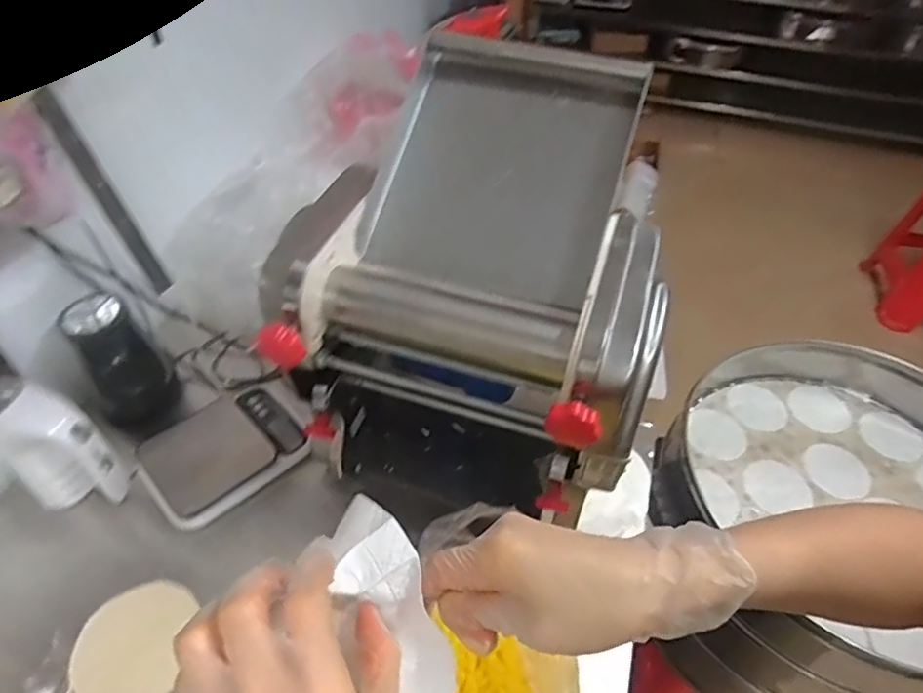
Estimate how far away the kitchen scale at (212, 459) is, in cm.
80.7
